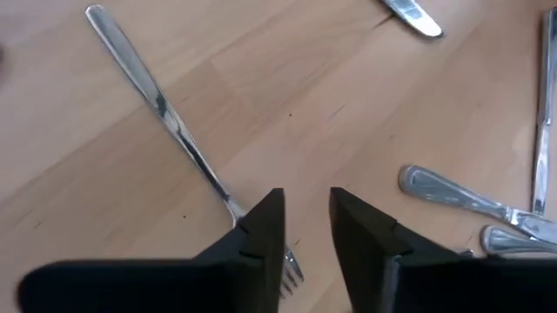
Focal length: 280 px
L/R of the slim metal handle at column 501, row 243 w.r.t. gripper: Right.
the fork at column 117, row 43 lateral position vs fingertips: Left by 8.6 cm.
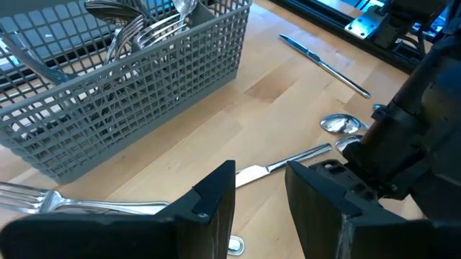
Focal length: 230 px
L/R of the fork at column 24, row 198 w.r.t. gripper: Left.
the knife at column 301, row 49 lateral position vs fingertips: Right by 13.1 cm.
